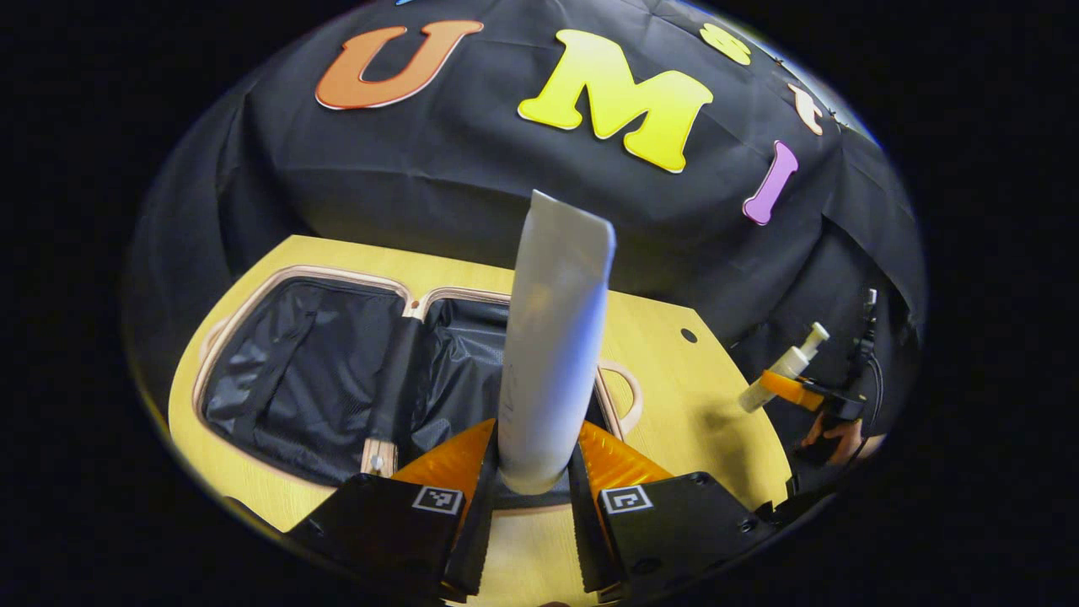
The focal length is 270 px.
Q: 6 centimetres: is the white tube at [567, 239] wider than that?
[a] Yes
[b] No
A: b
